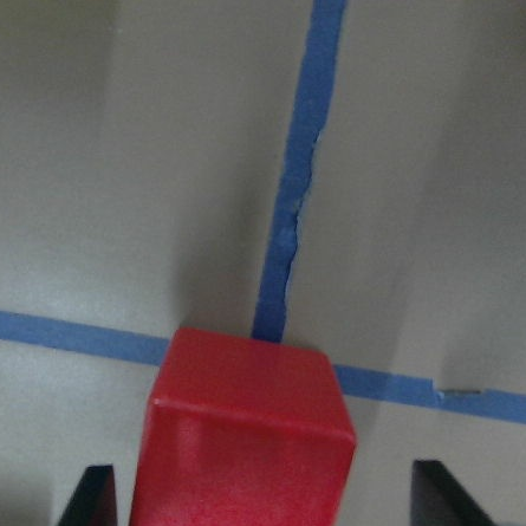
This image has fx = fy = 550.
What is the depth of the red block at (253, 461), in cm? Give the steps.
Physical size: about 4.8 cm
Endpoints: (142, 444), (345, 476)
Apparent size = sqrt((345 - 142)^2 + (476 - 444)^2) = 206 px
Distance = focal length * physical size / apparent size = 550 * 4.8 / 206 = 12.8 cm
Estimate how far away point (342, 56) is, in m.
0.149
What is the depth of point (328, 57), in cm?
14.9
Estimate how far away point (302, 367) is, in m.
0.157
